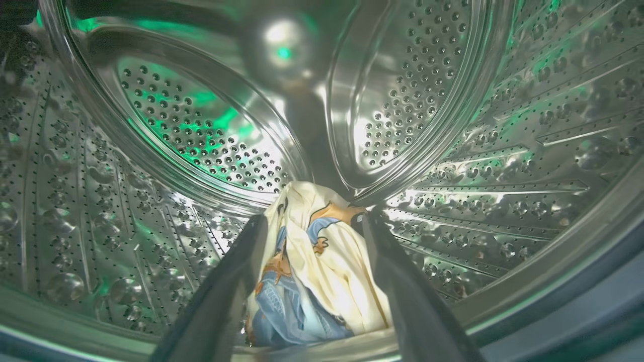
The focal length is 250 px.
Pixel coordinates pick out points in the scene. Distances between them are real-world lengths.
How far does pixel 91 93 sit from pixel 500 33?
0.451 meters

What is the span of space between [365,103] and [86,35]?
314 mm

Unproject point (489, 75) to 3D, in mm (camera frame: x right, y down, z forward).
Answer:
(188, -111, 269)

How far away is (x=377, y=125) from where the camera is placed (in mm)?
331

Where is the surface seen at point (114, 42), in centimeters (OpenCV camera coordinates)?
(-21.7, -14.0, 24.9)

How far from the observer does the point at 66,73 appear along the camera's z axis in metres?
0.248

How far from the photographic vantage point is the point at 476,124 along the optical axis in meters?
0.284

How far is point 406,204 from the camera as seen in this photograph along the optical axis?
33.0 centimetres

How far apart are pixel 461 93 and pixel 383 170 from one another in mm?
137

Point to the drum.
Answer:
[200,151]

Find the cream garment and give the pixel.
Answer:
(327, 272)

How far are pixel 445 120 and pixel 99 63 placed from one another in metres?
0.408

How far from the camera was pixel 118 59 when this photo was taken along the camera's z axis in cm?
26.1

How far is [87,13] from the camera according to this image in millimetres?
227

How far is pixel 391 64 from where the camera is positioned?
292mm

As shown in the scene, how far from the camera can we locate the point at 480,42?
0.864 feet
